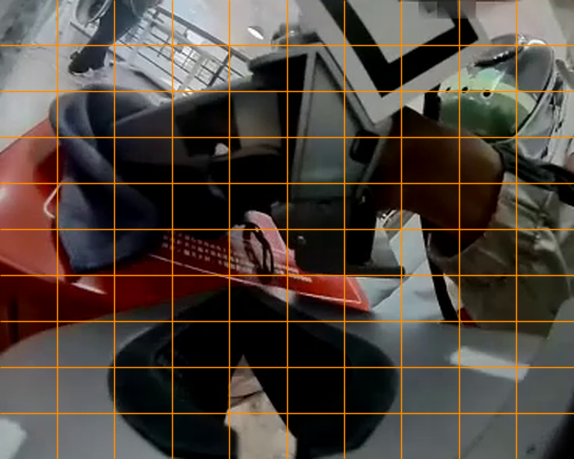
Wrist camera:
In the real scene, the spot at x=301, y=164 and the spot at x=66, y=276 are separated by 11.5 cm, point to point.
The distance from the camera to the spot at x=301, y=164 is 10.3 cm.
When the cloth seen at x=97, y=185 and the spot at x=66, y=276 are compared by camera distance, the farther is the cloth seen at x=97, y=185.
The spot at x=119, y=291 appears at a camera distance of 9.3 cm.
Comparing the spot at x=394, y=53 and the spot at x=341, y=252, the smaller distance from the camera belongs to the spot at x=394, y=53.
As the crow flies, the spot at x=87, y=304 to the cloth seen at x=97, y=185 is 6.8 cm.
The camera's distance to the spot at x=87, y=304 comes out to 8.3 cm.
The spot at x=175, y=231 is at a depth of 14.5 cm.
